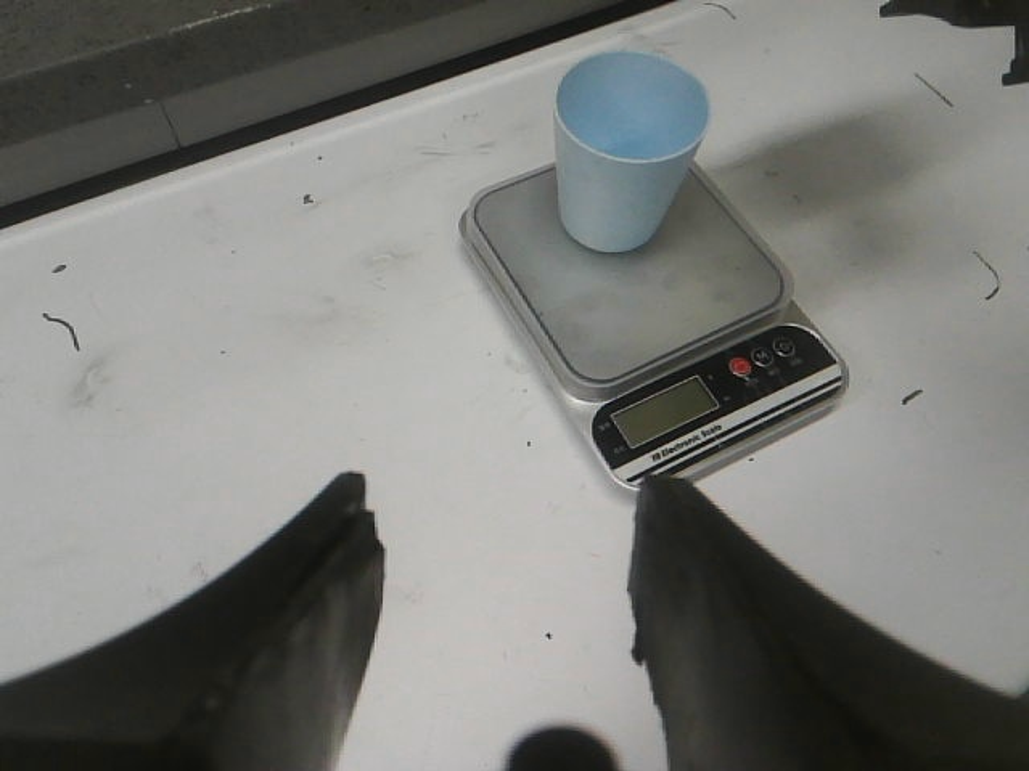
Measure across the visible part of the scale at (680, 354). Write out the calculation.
Actual span: about 14.4 cm
Edges: (543, 370), (756, 237)
Apparent span = sqrt((756 - 543)^2 + (370 - 237)^2) = 251 px
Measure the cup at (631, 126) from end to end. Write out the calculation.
Actual span: about 9.9 cm
Edges: (631, 52), (631, 249)
Apparent span = 249 - 52 = 197 px
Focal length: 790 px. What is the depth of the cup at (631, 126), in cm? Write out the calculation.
Distance from the camera = focal length * actual span / apparent span = 790 * 9.9 / 197 = 39.7 cm
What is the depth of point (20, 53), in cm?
41.6
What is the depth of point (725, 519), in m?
0.10
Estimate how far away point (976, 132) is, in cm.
54.8
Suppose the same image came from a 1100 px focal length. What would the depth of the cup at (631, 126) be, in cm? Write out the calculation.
Distance from the camera = focal length * actual span / apparent span = 1100 * 9.9 / 197 = 55.3 cm
